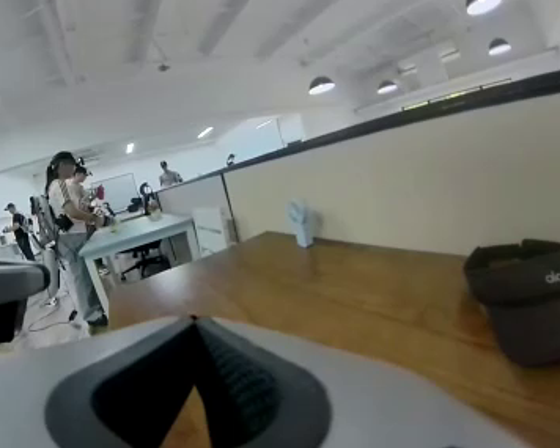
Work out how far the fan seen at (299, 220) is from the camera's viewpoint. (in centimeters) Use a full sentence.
From where the picture was taken, the fan seen at (299, 220) is about 65.4 centimetres away.
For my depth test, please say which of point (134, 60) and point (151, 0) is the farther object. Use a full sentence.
In terms of distance to the camera, between point (134, 60) and point (151, 0) the larger belongs to point (134, 60).
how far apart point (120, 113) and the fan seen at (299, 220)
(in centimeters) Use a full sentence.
As the crow flies, point (120, 113) to the fan seen at (299, 220) is 415.3 centimetres.
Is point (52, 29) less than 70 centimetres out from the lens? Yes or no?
no
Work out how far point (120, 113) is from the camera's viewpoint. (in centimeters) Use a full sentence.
From the viewpoint of this photo, point (120, 113) is 315.9 centimetres away.
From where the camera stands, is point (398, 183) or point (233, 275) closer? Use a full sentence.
Comparing point (398, 183) with point (233, 275), the nearer to the camera is point (398, 183).
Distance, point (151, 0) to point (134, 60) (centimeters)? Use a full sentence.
Taking depth into account, point (151, 0) and point (134, 60) are 138.3 centimetres apart.
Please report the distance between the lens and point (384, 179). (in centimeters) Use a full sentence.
The range from the camera to point (384, 179) is 51.7 centimetres.
